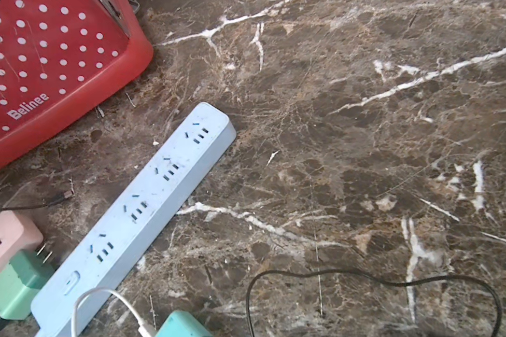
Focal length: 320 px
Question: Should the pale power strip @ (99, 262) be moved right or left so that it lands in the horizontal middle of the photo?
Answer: Right

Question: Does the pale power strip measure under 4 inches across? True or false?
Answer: True

